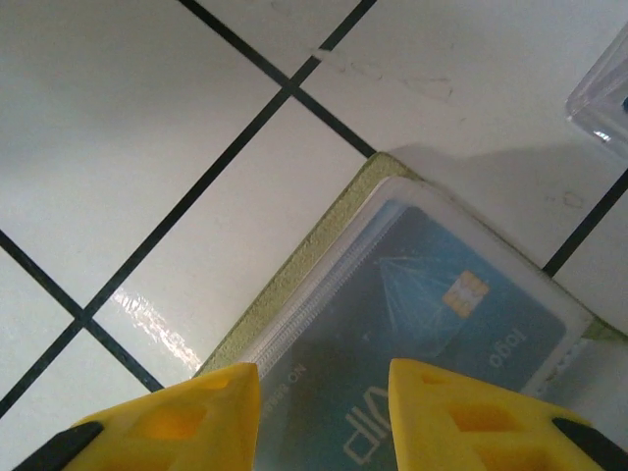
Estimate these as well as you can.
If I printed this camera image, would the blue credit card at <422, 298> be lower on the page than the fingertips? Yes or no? no
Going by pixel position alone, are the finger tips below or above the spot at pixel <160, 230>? below
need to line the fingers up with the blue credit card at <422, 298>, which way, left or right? right
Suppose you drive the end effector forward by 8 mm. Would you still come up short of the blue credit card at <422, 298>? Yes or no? yes
